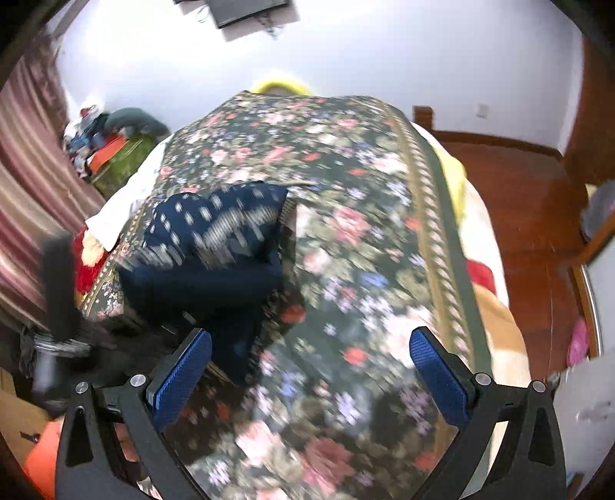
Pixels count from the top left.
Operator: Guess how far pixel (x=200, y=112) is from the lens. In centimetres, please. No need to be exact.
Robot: 123
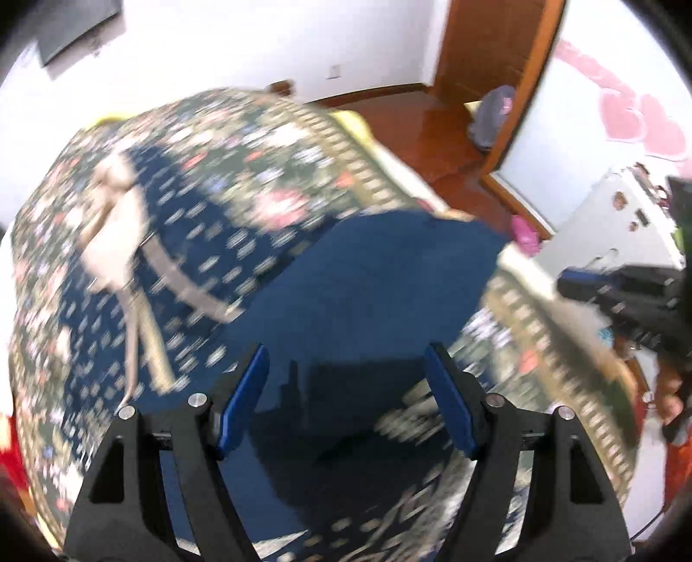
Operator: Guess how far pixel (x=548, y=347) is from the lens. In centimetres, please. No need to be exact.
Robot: 19
